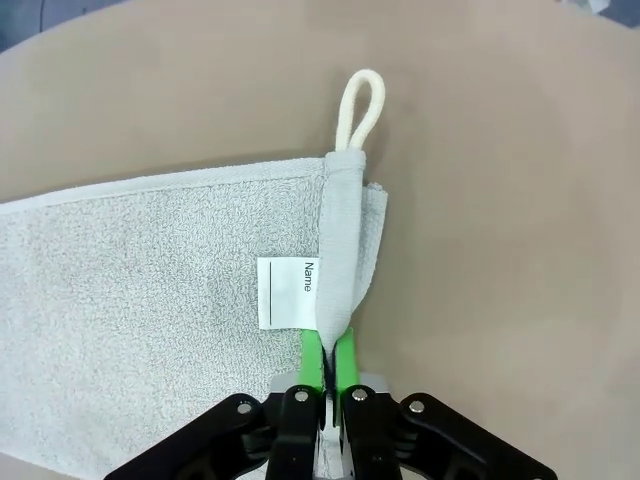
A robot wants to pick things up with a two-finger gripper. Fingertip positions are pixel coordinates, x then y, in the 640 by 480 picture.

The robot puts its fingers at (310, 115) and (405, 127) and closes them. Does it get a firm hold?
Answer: Yes

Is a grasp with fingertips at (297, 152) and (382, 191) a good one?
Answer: No

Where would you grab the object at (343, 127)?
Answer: [[314, 100], [401, 128]]

